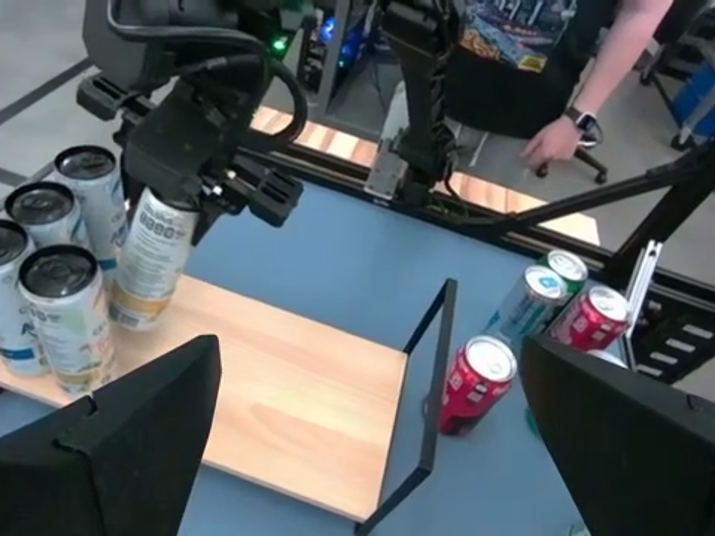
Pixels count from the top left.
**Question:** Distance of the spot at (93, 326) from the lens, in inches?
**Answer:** Maybe 14.7 in.

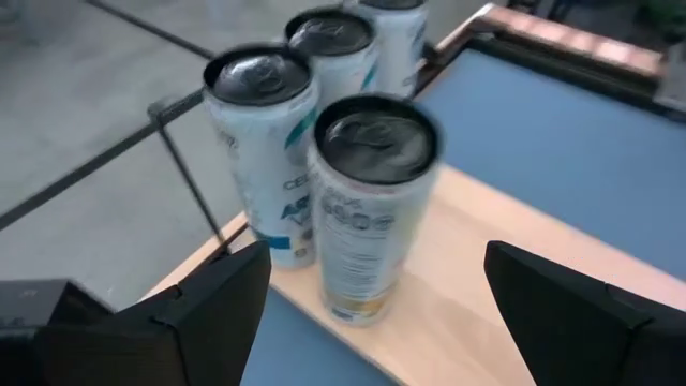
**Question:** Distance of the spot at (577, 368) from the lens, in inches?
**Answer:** Maybe 2.8 in.

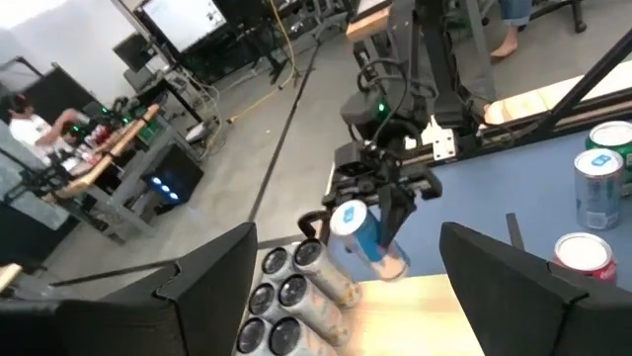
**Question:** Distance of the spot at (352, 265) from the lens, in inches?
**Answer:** Maybe 29.3 in.

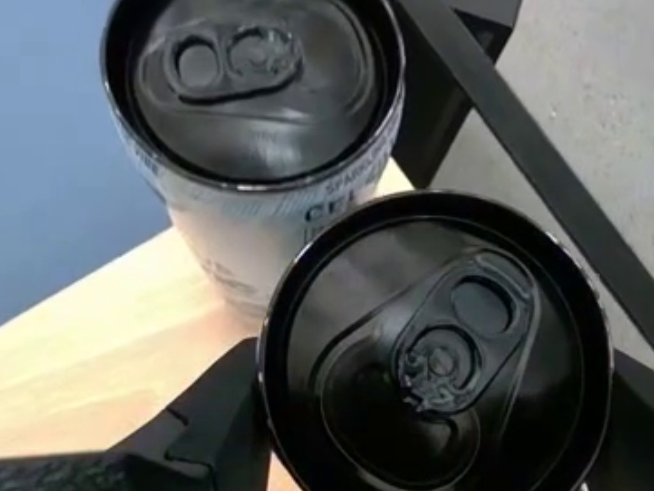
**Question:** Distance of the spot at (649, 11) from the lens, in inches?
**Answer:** Maybe 50.4 in.

